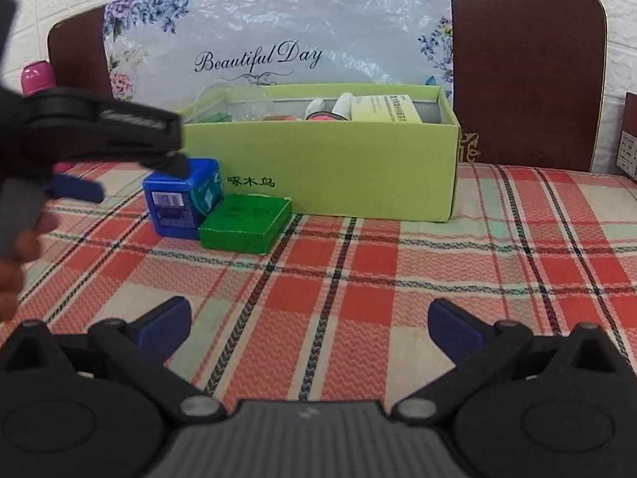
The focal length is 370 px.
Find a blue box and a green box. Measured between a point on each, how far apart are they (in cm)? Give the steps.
Blue box: pixel (180, 204), depth ≈ 29.9 cm
Green box: pixel (247, 222), depth ≈ 30.0 cm
Difference across the image ≈ 5.9 cm
Depth difference = 30.0 − 29.9 = 0.1 cm
Straight-line distance = √(difference across the image² + depth difference²) = √(5.9² + 0.1²) = 5.9 cm
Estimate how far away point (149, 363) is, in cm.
6.8
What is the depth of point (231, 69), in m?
0.454
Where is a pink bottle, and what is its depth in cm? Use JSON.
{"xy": [36, 76], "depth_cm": 46.0}
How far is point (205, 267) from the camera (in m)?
0.282
